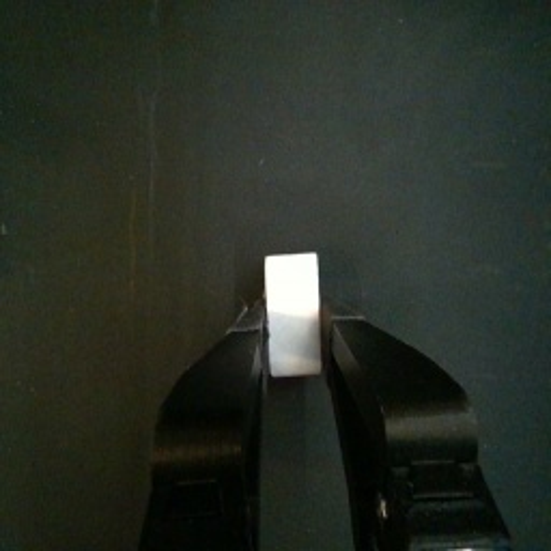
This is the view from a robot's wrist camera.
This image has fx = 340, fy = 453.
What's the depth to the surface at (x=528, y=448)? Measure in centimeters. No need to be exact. 17 cm
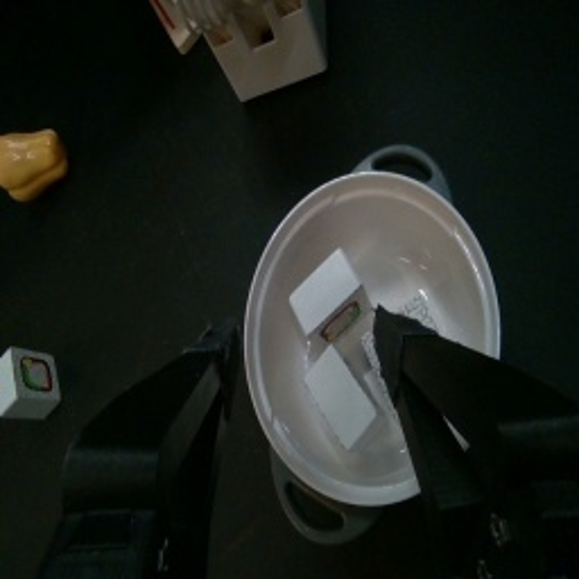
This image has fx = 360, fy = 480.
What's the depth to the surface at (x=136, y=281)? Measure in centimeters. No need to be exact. 30 cm
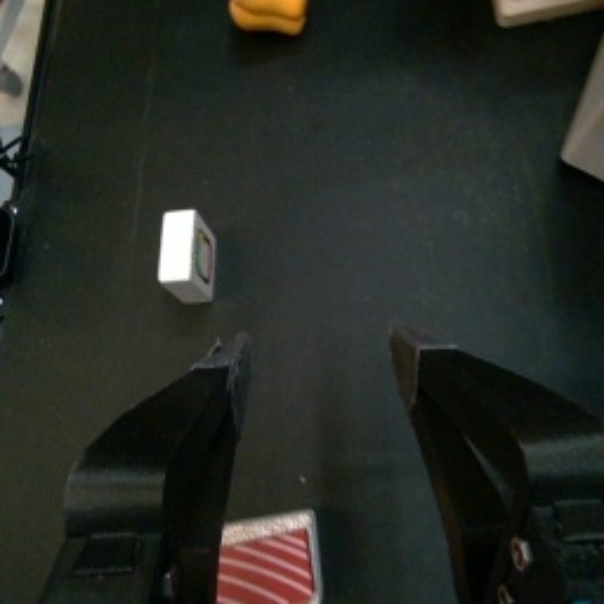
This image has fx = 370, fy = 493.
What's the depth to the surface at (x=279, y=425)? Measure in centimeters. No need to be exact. 24 cm
